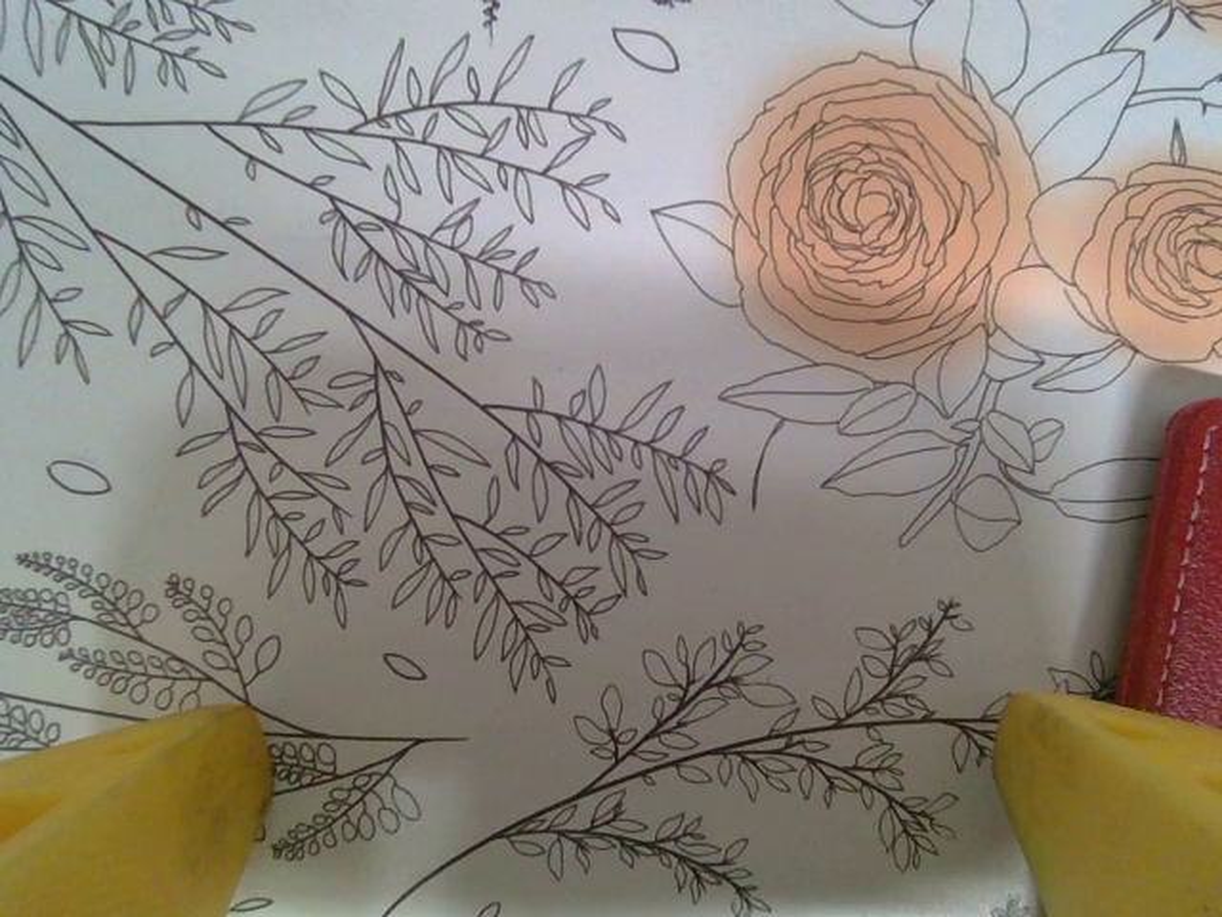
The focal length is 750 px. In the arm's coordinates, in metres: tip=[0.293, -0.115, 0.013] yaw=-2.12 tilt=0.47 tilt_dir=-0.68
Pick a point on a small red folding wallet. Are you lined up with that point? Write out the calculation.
Small red folding wallet: pixel (1173, 654)
Spot straight below the gripper: (630, 727)
Error right in the picture ≈ 0.066 m
Error up in the picture ≈ 0.009 m
Picture right, in the arm's axes = (cos(yaw), sin(yaw)) = (cos(-2.12), sin(-2.12)) = (-0.522, -0.853)
Picture up, in the arm's axes = (-sin(yaw), cos(yaw)) = (0.853, -0.522)
Move = error right · picture right + error up · picture up = 0.066 · (-0.522, -0.853) + 0.009 · (0.853, -0.522) = (-0.027, -0.061) m
New position = tip + move = (0.293, -0.115) + (-0.027, -0.061) = (0.266, -0.176) m
Distance to move = √((-0.027)² + (-0.061)²) = 0.067 m
Lined up (within 0.02 m)? 0.067 ≥ 0.02, so no
